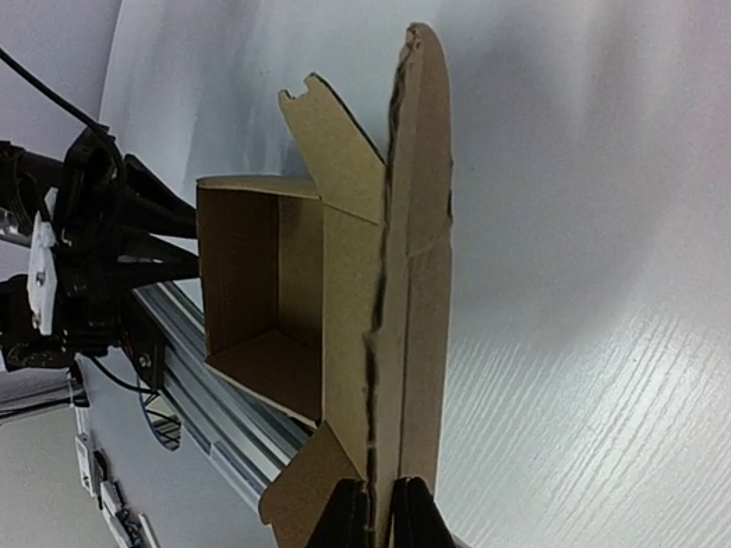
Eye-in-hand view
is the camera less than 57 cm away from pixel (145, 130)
yes

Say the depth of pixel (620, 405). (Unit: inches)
7.2 in from the camera.

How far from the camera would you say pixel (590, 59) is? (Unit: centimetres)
Roughly 16.9 cm.

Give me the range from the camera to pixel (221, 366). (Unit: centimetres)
Approximately 26.7 cm.

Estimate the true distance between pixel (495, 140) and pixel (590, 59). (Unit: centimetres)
Estimated: 5.7 cm.

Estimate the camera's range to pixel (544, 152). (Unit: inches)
Around 7.5 in.

